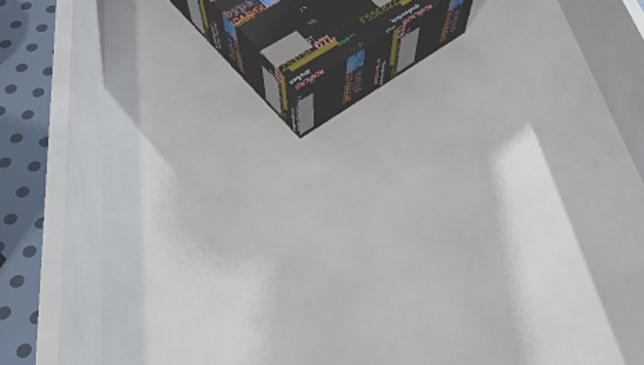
1. Need to know the nearer one: the spot at column 377, row 350 or the spot at column 383, row 86.
The spot at column 377, row 350.
2. So how far away from us is the spot at column 430, row 339 in this picture? Roughly is fine.
~41 centimeters.
3. Quick one: depth of the spot at column 340, row 100? Roughly is fine.
~48 centimeters.
4. In this picture, how far from the camera is the spot at column 538, row 143? Roughly is fine.
~48 centimeters.
5. Give the depth of the spot at column 296, row 172 relative to the camera. Roughly is fine.
~47 centimeters.
6. How far away does the spot at column 238, row 108 sit from the point where this was shot? Roughly is fine.
~50 centimeters.
